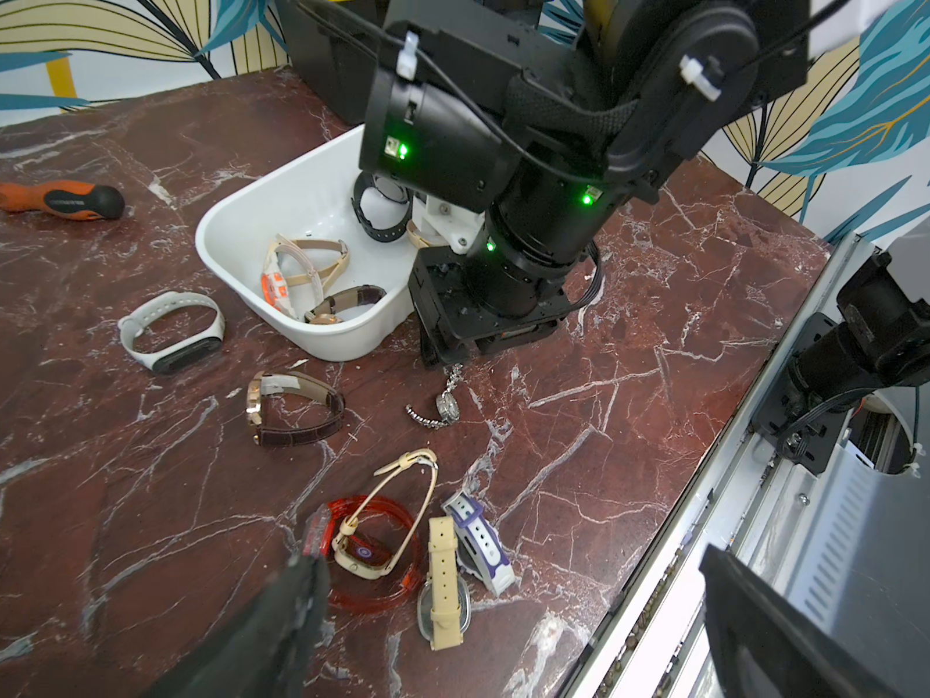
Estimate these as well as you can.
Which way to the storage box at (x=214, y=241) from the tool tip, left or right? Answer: left
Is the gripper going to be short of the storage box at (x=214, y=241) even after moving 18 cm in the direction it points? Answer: yes
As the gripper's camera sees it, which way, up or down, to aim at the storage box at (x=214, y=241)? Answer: up
